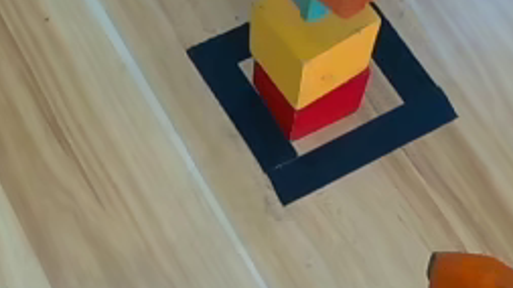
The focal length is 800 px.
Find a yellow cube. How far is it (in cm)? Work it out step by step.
Pixel: (307, 57)
Edges: (251, 45), (367, 64)
Apparent size = sqrt((367 - 251)^2 + (64 - 45)^2) = 118 px
Actual size ≈ 5.3 cm
Depth = focal length * actual size / apparent size = 800 * 5.3 / 118 = 35.9 cm
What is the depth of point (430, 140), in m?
0.40
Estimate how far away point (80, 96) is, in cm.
42.0
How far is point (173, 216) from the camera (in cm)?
39.6
